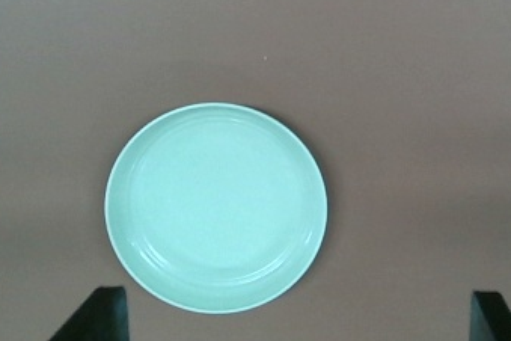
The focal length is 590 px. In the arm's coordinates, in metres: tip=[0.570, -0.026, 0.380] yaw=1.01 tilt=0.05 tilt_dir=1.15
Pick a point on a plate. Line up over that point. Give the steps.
Plate: pixel (216, 193)
Spot straight below the gripper: (307, 111)
Gap right in the picture ≈ -0.087 m
Gap up in the picture ≈ -0.076 m
Picture right, in the arm's axes = (cos(yaw), sin(yaw)) = (cos(1.01), sin(1.01)) = (0.532, 0.847)
Picture up, in the arm's axes = (-sin(yaw), cos(yaw)) = (-0.847, 0.532)
Move = gap right * picture right + gap up * picture up = -0.087 * (0.532, 0.847) + (-0.076) * (-0.847, 0.532) = (0.018, -0.114) m
Goal = tip + move = (0.570, -0.026) + (0.018, -0.114) = (0.588, -0.140) m
Length of the move = sqrt(0.018^2 + (-0.114)^2) = 0.115 m
Lined up to begin with (within 0.02 m)? 0.115 >= 0.02, so no
